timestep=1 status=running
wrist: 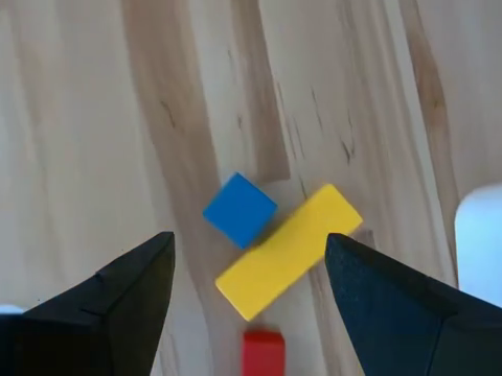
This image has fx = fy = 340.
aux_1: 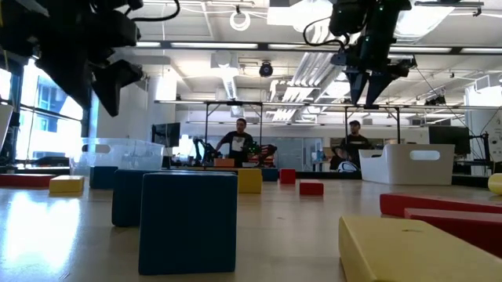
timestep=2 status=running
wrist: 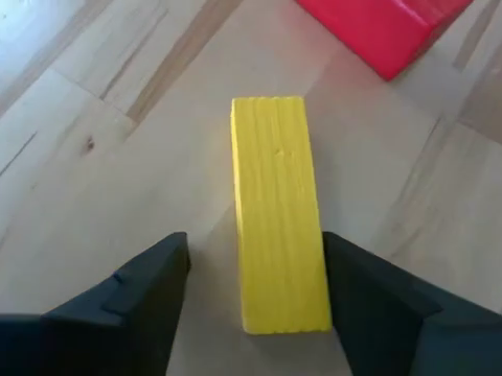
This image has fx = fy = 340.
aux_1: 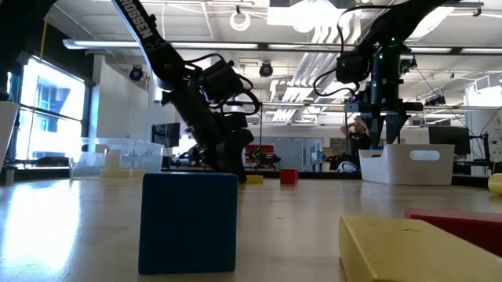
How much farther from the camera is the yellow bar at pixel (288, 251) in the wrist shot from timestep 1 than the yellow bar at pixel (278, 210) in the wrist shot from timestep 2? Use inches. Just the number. 4.1
